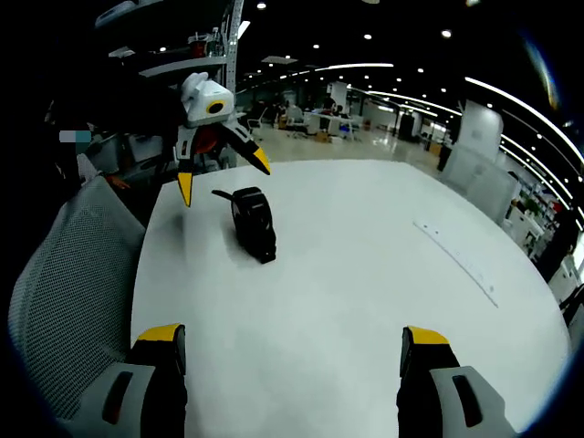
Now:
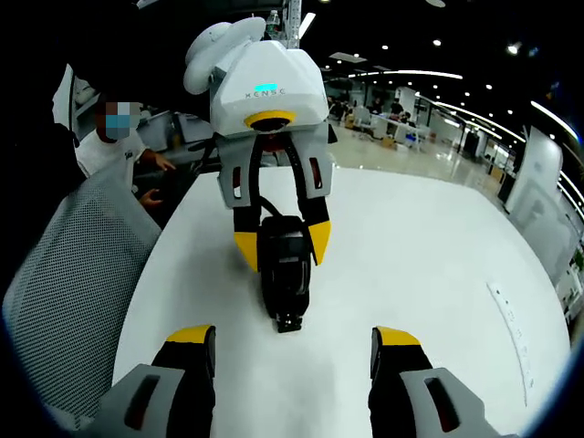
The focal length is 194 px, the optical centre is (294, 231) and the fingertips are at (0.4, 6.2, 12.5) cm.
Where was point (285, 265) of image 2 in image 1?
[256, 209]
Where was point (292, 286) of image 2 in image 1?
[264, 219]
